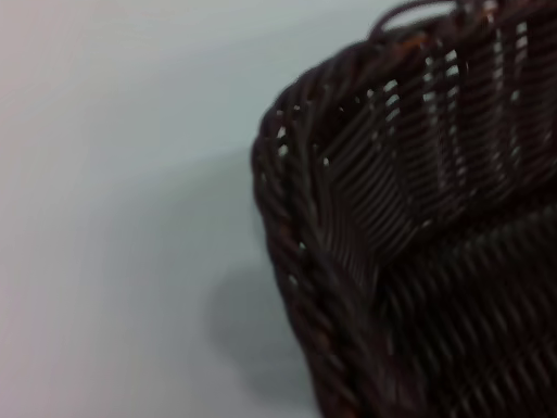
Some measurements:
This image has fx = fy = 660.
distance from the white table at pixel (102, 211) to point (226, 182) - 6.6 cm
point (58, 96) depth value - 39.6 cm
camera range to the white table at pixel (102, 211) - 35.1 cm
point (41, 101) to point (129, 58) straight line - 5.8 cm
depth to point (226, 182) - 35.6 cm
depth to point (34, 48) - 41.8 cm
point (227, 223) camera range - 34.3 cm
